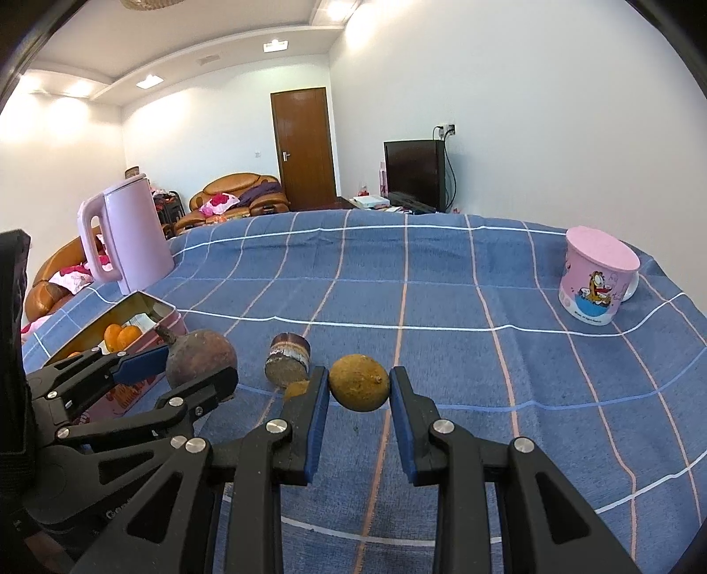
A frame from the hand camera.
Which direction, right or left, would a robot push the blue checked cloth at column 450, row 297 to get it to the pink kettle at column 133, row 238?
left
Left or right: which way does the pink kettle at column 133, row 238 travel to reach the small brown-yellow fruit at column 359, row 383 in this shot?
right
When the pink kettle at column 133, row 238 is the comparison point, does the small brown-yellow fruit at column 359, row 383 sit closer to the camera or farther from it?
closer
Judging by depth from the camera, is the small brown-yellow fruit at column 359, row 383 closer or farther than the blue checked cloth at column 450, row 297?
closer
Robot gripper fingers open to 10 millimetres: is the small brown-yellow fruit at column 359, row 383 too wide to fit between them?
yes
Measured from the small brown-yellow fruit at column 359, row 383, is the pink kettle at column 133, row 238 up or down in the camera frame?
up
